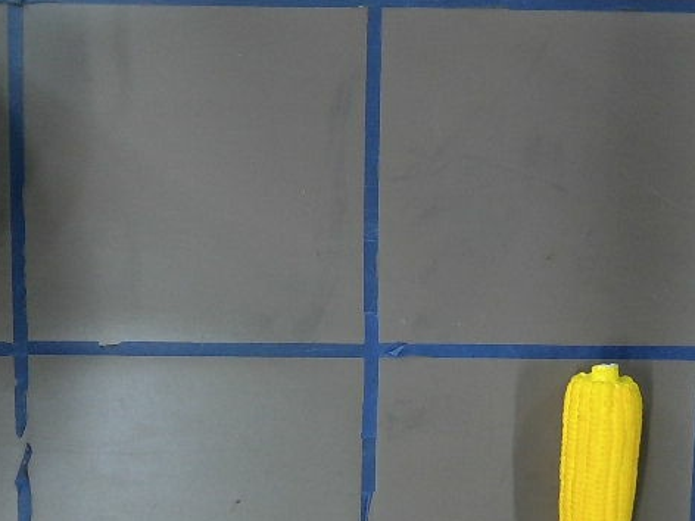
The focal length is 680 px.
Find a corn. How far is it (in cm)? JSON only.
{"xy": [601, 418], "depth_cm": 43.9}
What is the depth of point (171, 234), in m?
0.470
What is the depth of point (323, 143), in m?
0.465
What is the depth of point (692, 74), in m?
0.463
